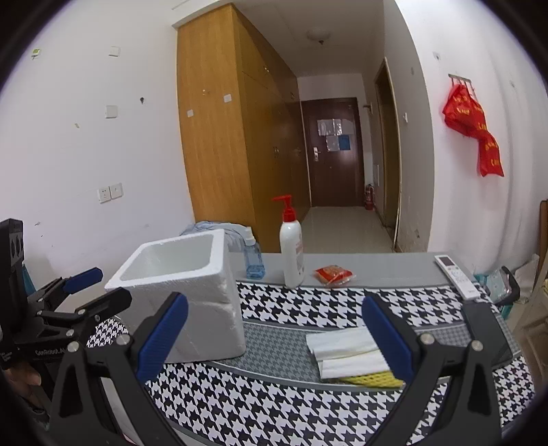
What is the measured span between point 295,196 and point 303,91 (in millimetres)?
2189

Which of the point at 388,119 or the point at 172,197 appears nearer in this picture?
the point at 172,197

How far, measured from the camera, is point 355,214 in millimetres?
3311

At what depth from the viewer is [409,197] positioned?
154.0 cm

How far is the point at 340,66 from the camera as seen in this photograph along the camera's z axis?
2.565 meters

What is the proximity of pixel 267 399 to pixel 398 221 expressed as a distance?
7.123 ft

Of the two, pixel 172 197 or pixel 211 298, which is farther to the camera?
pixel 172 197

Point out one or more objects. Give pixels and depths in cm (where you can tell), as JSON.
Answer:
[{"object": "houndstooth cloth", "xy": [308, 412], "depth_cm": 18.9}, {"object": "yellow mesh cloth", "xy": [373, 379]}]

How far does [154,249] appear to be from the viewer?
364 millimetres

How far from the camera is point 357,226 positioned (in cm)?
277.9

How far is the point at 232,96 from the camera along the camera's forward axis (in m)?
1.279

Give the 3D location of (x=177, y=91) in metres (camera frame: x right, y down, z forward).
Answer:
(-0.837, -1.221, 1.364)

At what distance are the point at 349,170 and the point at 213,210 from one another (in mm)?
2810

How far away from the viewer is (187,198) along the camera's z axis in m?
1.672

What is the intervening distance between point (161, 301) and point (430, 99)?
152.9 cm

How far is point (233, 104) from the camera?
4.279ft

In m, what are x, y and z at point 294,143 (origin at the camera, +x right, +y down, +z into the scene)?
(0.293, -1.311, 2.862)

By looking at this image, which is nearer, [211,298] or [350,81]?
[211,298]
